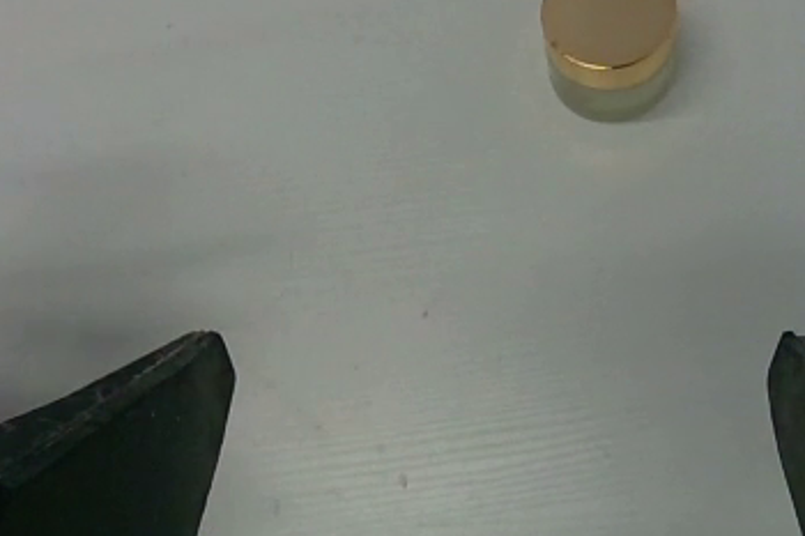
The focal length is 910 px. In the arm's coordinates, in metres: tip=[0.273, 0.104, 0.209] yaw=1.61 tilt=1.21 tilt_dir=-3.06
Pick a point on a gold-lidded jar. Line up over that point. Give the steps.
Gold-lidded jar: at (610, 12)
Going straight down, the gripper lands at: (575, 474)
Gap right in the image ≈ 0.023 m
Gap up in the image ≈ 0.173 m
Image right, in the arm's axes = (cos(yaw), sin(yaw)) = (cos(1.61), sin(1.61)) = (-0.039, 0.999)
Image up, in the arm's axes = (-sin(yaw), cos(yaw)) = (-0.999, -0.039)
Move = gap right × image right + gap up × image up = 0.023 × (-0.039, 0.999) + 0.173 × (-0.999, -0.039) = (-0.174, 0.016) m
New position = tip + move = (0.273, 0.104) + (-0.174, 0.016) = (0.099, 0.120) m
Length of the move = √((-0.174)² + 0.016²) = 0.175 m
Lined up before moving (within 0.02 m)? 0.175 ≥ 0.02, so no
